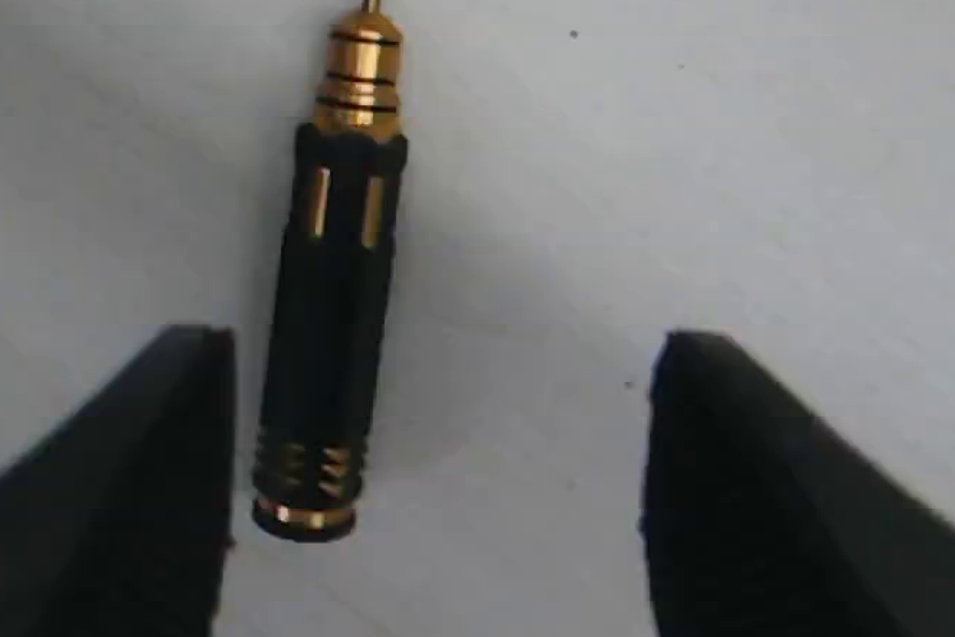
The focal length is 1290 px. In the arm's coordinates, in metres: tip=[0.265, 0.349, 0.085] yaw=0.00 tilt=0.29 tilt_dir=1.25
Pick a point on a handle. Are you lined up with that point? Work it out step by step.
Handle: at (334, 304)
Going straight down, the gripper lands at: (382, 246)
Gap right in the picture ≈ -0.007 m
Gap up in the picture ≈ -0.009 m
Picture right, in the arm's axes = (cos(yaw), sin(yaw)) = (cos(0.00), sin(0.00)) = (1.000, 0.000)
Picture up, in the arm's axes = (-sin(yaw), cos(yaw)) = (0.000, 1.000)
Move = gap right * picture right + gap up * picture up = -0.007 * (1.000, 0.000) + (-0.009) * (0.000, 1.000) = (-0.007, -0.009) m
Goal = tip + move = (0.265, 0.349) + (-0.007, -0.009) = (0.258, 0.340) m
Length of the move = sqrt((-0.007)^2 + (-0.009)^2) = 0.011 m
Lined up (within 0.02 m)? 0.011 < 0.02, so yes
